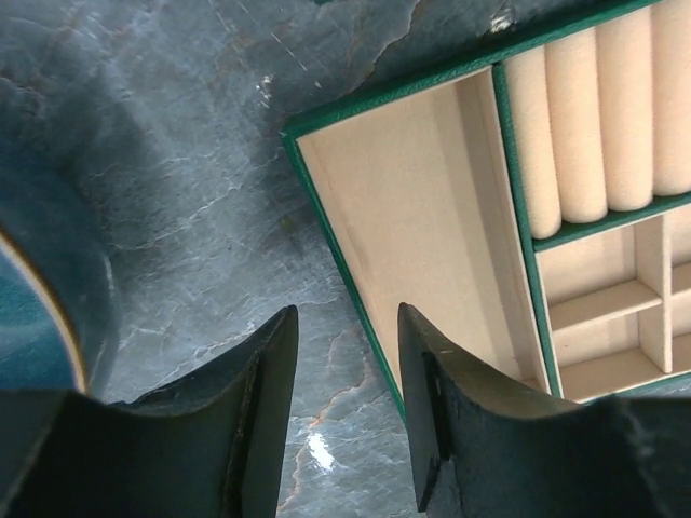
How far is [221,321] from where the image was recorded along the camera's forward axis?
0.189 meters

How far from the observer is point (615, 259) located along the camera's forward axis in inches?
6.79

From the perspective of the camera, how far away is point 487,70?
126mm

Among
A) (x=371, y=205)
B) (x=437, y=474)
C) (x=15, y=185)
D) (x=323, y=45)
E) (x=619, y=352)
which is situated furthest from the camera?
(x=619, y=352)

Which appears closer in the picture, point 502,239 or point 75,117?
point 75,117

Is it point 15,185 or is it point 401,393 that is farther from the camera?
point 401,393

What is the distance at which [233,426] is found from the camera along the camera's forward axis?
0.220 feet

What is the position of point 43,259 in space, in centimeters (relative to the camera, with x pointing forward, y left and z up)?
(10.4, 7.6, 0.0)

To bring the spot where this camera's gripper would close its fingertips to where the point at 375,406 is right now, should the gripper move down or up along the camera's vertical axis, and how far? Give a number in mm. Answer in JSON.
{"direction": "down", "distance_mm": 56}

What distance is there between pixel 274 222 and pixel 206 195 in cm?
2.7

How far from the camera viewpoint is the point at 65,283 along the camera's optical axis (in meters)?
0.109

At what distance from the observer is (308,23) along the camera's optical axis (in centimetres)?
13.5

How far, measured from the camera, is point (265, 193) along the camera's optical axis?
0.530 ft

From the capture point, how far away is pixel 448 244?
6.83 inches

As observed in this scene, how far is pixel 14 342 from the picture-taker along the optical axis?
0.168 meters

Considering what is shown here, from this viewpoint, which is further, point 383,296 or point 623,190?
point 383,296

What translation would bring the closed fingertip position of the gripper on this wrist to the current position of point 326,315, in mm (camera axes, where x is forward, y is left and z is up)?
(40, 10, -6)

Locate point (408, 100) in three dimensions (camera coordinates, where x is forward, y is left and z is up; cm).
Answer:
(14.6, -2.0, 5.5)

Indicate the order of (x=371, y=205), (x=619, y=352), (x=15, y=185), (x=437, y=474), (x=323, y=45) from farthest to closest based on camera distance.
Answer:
(x=619, y=352)
(x=371, y=205)
(x=323, y=45)
(x=15, y=185)
(x=437, y=474)

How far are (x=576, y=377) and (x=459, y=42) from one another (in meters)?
0.154

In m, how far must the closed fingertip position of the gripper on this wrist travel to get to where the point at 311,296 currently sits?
0.039

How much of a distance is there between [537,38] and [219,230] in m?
0.127

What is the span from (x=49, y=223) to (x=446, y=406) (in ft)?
0.373

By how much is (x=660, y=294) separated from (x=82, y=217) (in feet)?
0.698

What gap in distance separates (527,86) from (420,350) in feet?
0.286

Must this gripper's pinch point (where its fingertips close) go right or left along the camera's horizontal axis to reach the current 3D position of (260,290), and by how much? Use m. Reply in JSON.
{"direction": "left", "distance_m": 0.037}

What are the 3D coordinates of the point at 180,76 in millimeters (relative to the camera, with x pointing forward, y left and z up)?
(141, 58, 62)
